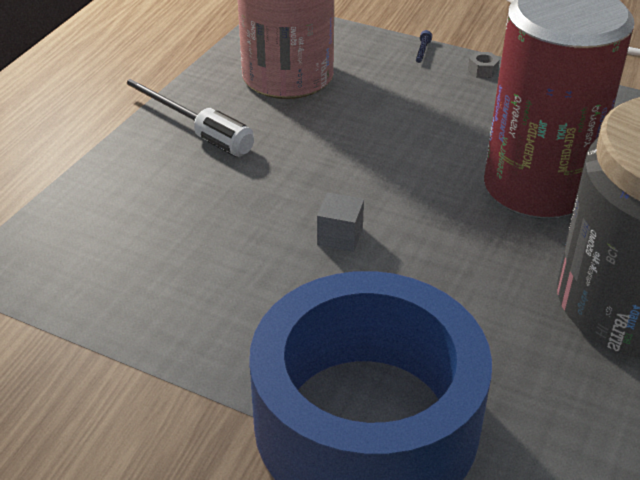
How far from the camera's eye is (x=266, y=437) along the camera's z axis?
40.3cm

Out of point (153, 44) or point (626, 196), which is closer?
point (626, 196)

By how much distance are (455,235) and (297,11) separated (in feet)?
0.61

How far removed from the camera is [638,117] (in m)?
0.44

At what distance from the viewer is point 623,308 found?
0.45 meters

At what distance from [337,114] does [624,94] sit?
205mm

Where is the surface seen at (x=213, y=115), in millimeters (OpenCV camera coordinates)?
(-69, -80, 599)

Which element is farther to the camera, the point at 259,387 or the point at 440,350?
the point at 440,350

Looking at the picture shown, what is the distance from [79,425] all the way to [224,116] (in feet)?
0.78

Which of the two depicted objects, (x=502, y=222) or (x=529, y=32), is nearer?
(x=529, y=32)

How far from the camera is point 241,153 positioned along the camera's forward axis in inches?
23.33

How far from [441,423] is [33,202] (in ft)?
1.00

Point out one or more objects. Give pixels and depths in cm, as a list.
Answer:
- nut (483, 64): 66.9 cm

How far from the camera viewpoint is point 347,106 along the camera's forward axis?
0.65 metres

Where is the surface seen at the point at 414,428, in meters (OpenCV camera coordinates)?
(0.038, 0.077, 0.377)

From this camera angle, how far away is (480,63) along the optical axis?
67.0 centimetres

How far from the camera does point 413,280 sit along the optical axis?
443mm

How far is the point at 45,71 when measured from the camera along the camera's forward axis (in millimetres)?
680
